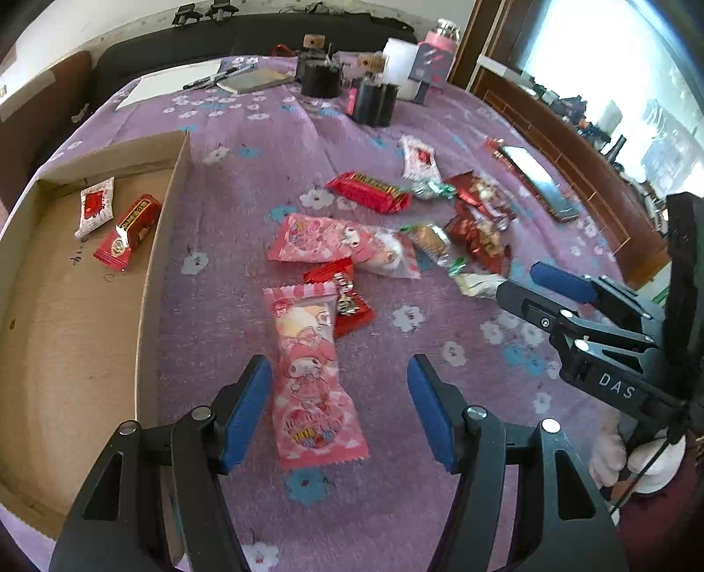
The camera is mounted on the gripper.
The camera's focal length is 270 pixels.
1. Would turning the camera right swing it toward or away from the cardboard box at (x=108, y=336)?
Away from
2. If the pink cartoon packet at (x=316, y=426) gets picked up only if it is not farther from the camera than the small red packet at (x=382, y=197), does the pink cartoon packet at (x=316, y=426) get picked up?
Yes
